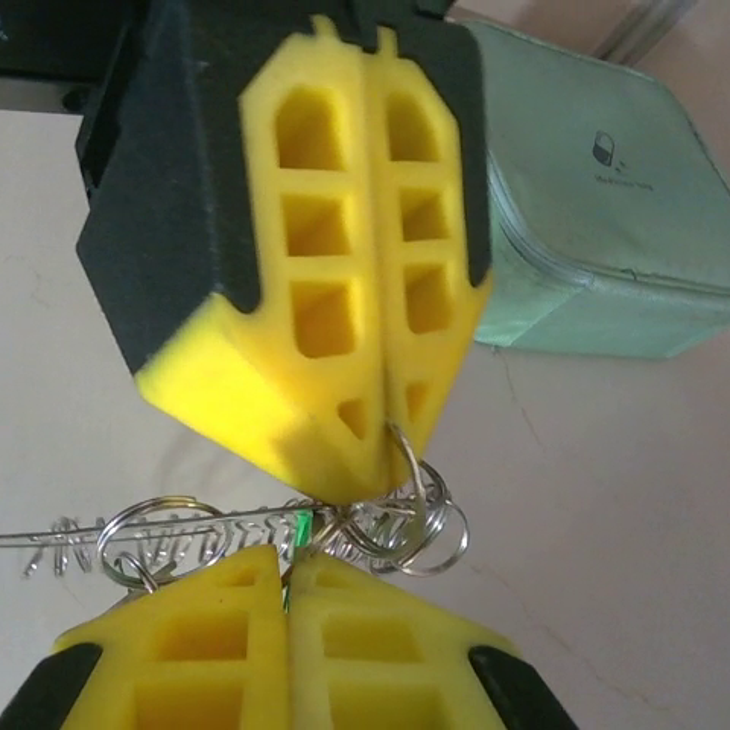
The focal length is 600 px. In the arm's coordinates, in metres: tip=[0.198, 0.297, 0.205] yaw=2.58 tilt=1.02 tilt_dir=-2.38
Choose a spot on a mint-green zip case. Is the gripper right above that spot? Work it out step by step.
Mint-green zip case: at (599, 213)
Going straight down, the gripper lands at: (107, 649)
Offset right in the picture ≈ 0.260 m
Offset up in the picture ≈ 0.258 m
Picture right, in the arm's axes = (cos(yaw), sin(yaw)) = (cos(2.58), sin(2.58)) = (-0.846, 0.533)
Picture up, in the arm's axes = (-sin(yaw), cos(yaw)) = (-0.533, -0.846)
Move = offset right * picture right + offset up * picture up = 0.260 * (-0.846, 0.533) + 0.258 * (-0.533, -0.846) = (-0.357, -0.080) m
Target = tip + move = (0.198, 0.297) + (-0.357, -0.080) = (-0.159, 0.217) m
Length of the move = sqrt((-0.357)^2 + (-0.080)^2) = 0.366 m
Lined up (within 0.02 m)? 0.366 >= 0.02, so no
